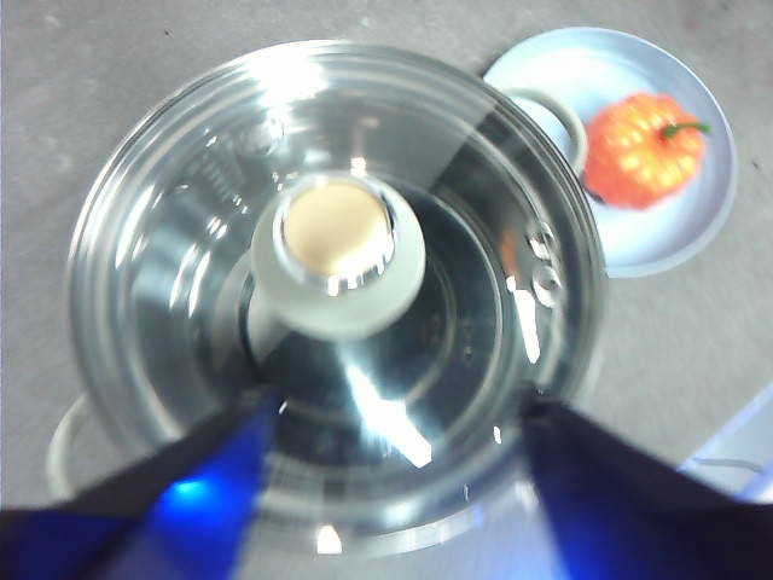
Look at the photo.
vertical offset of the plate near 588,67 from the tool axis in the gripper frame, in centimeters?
8.6 cm up

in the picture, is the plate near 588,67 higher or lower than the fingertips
Higher

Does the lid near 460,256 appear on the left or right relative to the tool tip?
Right

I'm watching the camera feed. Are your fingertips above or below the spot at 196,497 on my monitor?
Above

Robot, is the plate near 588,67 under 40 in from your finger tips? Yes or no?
Yes

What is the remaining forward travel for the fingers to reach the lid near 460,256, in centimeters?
17.8 cm

